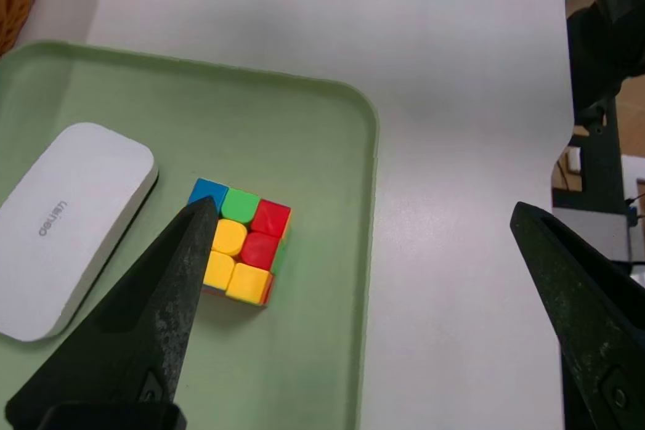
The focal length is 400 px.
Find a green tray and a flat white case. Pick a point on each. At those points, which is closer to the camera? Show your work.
Green tray: at (288, 111), depth: about 29.6 cm
Flat white case: at (54, 228), depth: about 22.5 cm
Comparison: 22.5 < 29.6
Answer: flat white case
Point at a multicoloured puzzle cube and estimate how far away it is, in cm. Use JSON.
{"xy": [245, 243], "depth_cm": 21.2}
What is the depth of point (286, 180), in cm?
28.2
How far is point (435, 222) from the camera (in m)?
0.289
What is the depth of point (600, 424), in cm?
8.2
